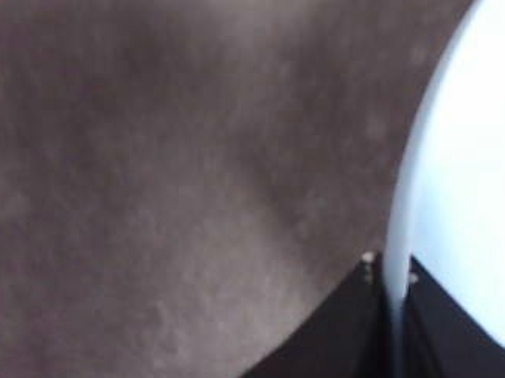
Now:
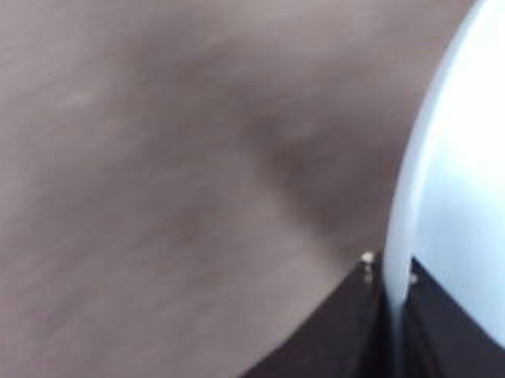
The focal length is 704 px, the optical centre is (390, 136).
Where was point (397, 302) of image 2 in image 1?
on the gripper
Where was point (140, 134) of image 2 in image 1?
[246, 20]
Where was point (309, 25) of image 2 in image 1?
out of view
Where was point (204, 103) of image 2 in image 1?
[318, 3]
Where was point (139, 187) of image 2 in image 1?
[238, 76]
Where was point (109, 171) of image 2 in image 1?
[207, 52]
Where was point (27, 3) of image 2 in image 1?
out of view
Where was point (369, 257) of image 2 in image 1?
on the gripper
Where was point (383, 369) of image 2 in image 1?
on the gripper
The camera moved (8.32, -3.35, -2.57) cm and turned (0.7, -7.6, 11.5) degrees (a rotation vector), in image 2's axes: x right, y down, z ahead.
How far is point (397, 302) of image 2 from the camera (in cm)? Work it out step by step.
In image 1: it moves with the camera, so can't triangulate
Depth ≈ 11.4 cm
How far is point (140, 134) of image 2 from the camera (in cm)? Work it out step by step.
In image 1: (246, 20)
Lens distortion: small
Without the rotation = (246, 20) rotated by (-0.7, 7.6, -11.5) degrees = (322, 52)
Disparity in x = 322 − 140 = 182 px
Pixels from centre = 322 − 390 = -68 px
Depth = (focal length × move right − pixels from centre × move ahead) / disparity = (704 × 8.32 − (-68) × (-2.57)) / 182 = (5857.28 − 174.76) / 182 = 5682.52 / 182 = 31.2 cm
